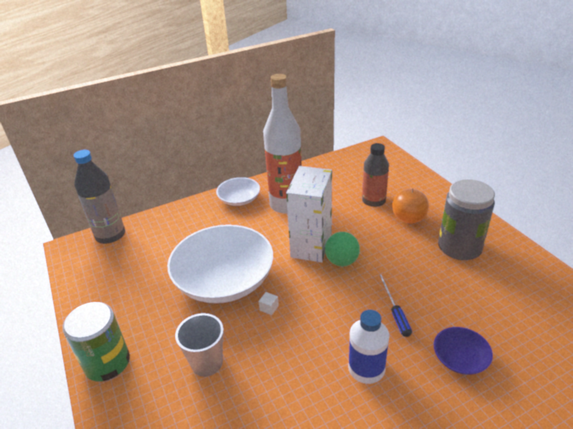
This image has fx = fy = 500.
The z-distance from the camera to the ball @ (342, 249) is 36.0 inches.
From the camera's viewpoint, the farther of the jar @ (466, 219) and the surface at (336, 200) is the surface at (336, 200).
Between the screwdriver @ (399, 316) and the surface at (119, 181), the one closer to the camera is the screwdriver @ (399, 316).
The photo places the cup @ (200, 338) at a depth of 31.5 inches.
The range offset of the surface at (229, 101) beyond the surface at (281, 179) is 13.7 inches.
The surface at (99, 344) is at a depth of 28.7 inches.
